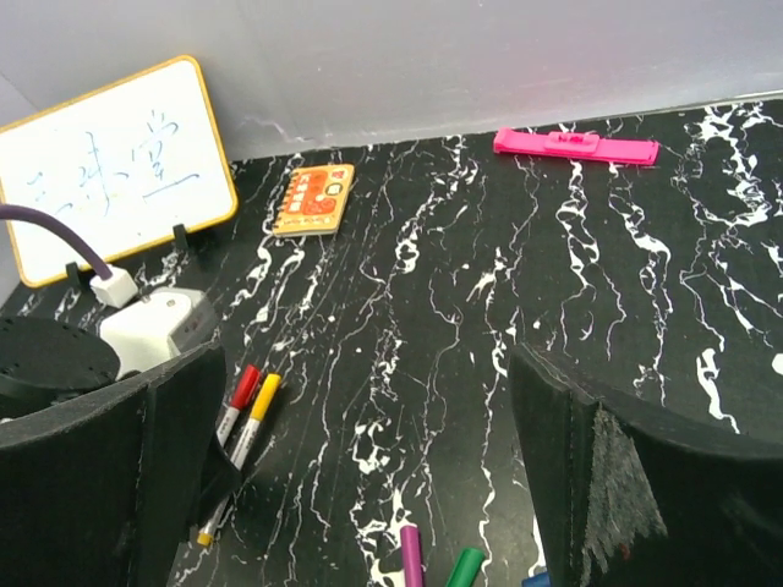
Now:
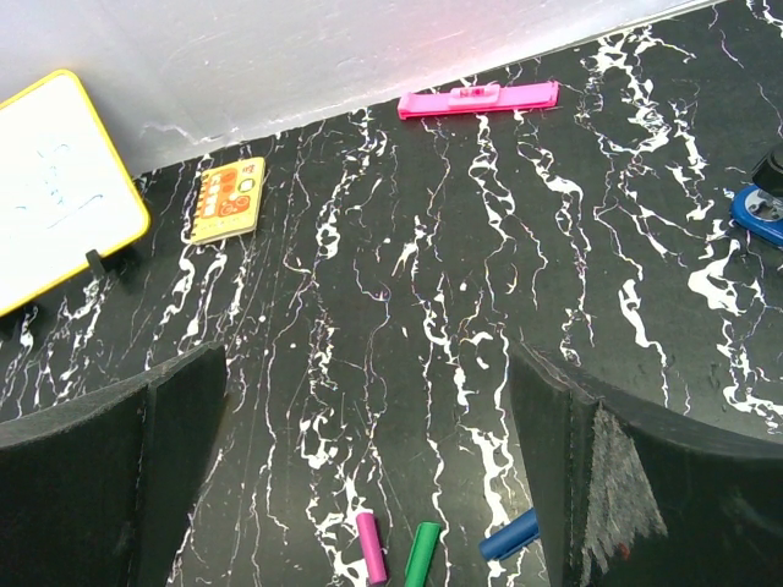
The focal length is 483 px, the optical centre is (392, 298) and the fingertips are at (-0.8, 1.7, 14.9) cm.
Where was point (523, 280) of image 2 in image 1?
[598, 329]
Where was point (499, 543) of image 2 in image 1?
[542, 584]
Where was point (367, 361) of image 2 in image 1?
[431, 379]
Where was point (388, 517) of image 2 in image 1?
[431, 536]
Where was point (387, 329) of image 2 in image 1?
[454, 352]
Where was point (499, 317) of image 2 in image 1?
[570, 361]
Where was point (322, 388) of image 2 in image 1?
[382, 396]
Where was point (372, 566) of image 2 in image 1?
[411, 581]
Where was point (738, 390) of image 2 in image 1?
out of view
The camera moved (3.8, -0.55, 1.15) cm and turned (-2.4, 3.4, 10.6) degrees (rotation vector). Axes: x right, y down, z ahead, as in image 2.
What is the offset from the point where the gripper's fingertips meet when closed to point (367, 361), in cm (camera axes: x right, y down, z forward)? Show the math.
In image 1: (431, 379)
Lens distortion: small
Corrected for the turn = (431, 379) rotated by (2.4, -3.4, -10.6) degrees = (414, 352)
Shift in x = 414 - 367 = 47 px
Pixels from centre = 414 - 392 = 22 px
Depth = (focal length * move right - pixels from centre * move ahead) / shift = (483 * 3.8 - 22 * 1.15) / 47 = (1835.4 - 25.3) / 47 = 1810.1 / 47 = 38.5 cm
Right of the camera = (x - centre x) * depth / focal length = (367 - 392) * 38.5 / 483 = -2.0 cm
Down from the camera = (y - centre y) * depth / focal length = (361 - 298) * 38.5 / 483 = 5.0 cm
Offset = (right, down, depth) - fingertips = (-2.0, 5.0, 38.5) - (-0.8, 1.7, 14.9) = (-1.2, 3.3, 23.6) cm
Between the fingers? no
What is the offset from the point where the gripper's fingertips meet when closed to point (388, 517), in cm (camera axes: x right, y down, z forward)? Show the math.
In image 1: (431, 536)
Lens distortion: small
Corrected for the turn = (431, 536) rotated by (2.4, -3.4, -10.6) degrees = (442, 502)
Shift in x = 442 - 388 = 54 px
Pixels from centre = 442 - 392 = 50 px
Depth = (focal length * move right - pixels from centre * move ahead) / shift = (483 * 3.8 - 50 * 1.15) / 54 = (1835.4 - 57.5) / 54 = 1777.9 / 54 = 32.9 cm
Right of the camera = (x - centre x) * depth / focal length = (388 - 392) * 32.9 / 483 = -0.3 cm
Down from the camera = (y - centre y) * depth / focal length = (517 - 298) * 32.9 / 483 = 14.9 cm
Offset = (right, down, depth) - fingertips = (-0.3, 14.9, 32.9) - (-0.8, 1.7, 14.9) = (0.5, 13.2, 18.0) cm
Between the fingers? no
